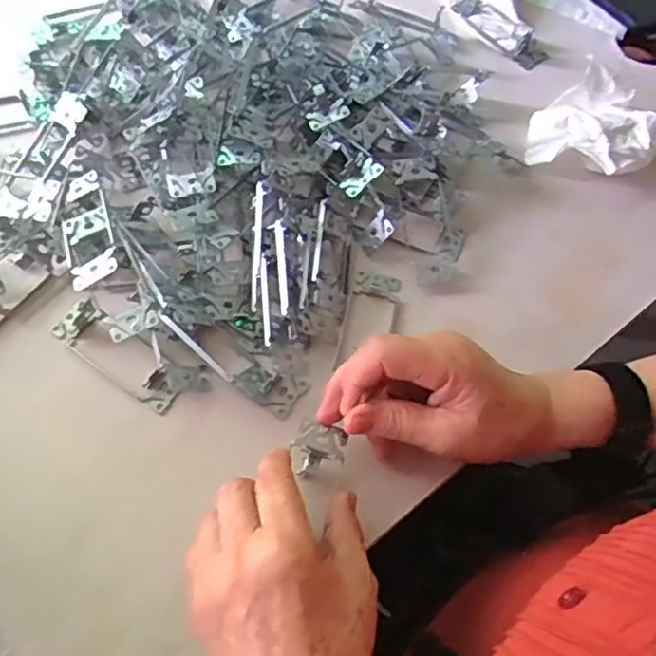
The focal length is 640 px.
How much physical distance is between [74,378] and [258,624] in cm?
22.4

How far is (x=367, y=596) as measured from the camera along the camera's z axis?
33.2 centimetres

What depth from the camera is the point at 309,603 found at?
1.005 ft

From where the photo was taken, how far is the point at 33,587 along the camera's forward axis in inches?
14.31

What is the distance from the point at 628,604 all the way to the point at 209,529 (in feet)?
0.681

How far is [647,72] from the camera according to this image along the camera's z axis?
1.901ft

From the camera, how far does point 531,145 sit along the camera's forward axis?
53.5 centimetres

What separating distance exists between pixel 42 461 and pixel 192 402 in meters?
0.101

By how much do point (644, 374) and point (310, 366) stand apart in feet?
0.705

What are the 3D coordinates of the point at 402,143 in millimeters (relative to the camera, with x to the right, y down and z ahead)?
(60, -149, 517)

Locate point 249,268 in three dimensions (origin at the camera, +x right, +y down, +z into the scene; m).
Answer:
(-0.057, -0.043, 0.465)

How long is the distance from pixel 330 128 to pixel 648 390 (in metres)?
0.302

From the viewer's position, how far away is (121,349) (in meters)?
0.451

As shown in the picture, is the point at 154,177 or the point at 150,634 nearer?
the point at 150,634

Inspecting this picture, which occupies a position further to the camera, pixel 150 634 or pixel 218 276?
pixel 218 276

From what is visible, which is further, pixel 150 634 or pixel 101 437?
pixel 101 437

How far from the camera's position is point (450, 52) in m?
0.583

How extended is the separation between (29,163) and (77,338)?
0.167 m

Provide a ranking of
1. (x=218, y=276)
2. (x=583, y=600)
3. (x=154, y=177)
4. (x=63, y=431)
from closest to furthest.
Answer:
(x=583, y=600) → (x=63, y=431) → (x=218, y=276) → (x=154, y=177)

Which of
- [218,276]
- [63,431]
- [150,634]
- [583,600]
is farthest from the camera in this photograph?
[218,276]

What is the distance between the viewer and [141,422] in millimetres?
431

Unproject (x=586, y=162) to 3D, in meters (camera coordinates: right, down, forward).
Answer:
(0.210, -0.135, 0.524)

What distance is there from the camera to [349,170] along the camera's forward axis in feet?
1.615
